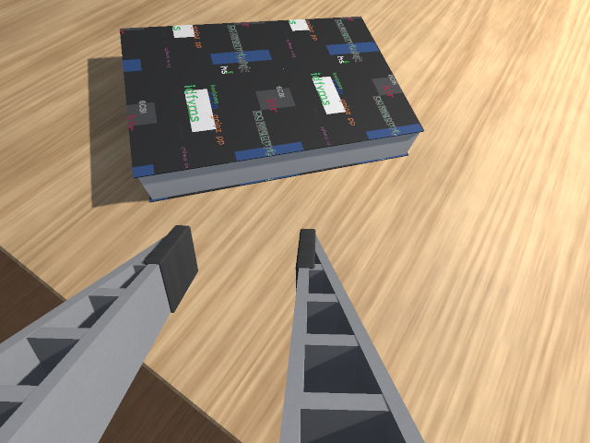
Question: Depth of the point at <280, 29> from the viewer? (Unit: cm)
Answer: About 29.1 cm

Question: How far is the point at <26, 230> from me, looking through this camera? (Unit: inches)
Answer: About 8.9 in

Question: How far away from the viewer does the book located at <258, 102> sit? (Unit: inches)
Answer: About 9.8 in

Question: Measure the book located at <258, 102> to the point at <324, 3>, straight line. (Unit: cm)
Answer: About 21.7 cm

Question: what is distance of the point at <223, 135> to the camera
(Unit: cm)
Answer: About 23.3 cm

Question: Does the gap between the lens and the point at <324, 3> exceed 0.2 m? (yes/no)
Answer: Yes

